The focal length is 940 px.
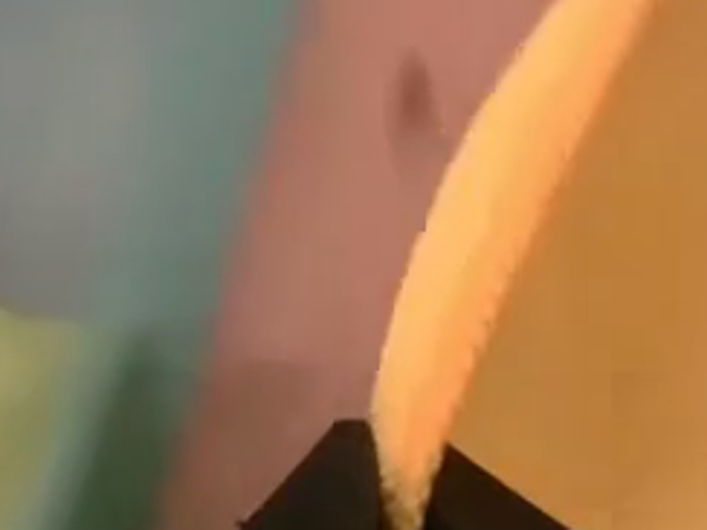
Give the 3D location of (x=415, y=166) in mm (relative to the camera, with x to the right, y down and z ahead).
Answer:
(14, -22, 216)

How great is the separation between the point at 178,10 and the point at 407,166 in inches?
2.94

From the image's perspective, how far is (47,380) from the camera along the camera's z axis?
0.550 ft

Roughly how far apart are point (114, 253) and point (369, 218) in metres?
0.062

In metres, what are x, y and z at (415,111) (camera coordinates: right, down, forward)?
(0.014, -0.035, 0.220)

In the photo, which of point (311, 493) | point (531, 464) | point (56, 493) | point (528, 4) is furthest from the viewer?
point (528, 4)

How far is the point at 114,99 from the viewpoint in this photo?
235 millimetres

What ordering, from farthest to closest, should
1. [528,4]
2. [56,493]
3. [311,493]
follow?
1. [528,4]
2. [56,493]
3. [311,493]

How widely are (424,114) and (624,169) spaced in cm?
4.6

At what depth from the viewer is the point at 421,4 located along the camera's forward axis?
227 millimetres

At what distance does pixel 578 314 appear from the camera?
0.655 ft

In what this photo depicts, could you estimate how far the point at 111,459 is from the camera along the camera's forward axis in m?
0.181

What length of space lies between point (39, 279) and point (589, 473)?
13.4 cm

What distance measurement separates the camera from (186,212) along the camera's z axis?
22.2cm

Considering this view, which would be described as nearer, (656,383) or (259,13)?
(656,383)

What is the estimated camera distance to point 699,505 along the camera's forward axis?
0.606ft

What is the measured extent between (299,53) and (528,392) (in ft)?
0.321

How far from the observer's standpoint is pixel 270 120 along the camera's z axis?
0.740ft

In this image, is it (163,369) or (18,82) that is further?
(18,82)

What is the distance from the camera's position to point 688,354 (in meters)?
0.193

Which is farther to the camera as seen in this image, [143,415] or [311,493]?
[143,415]

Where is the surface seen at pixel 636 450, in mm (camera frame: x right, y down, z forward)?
(56, 37, 190)
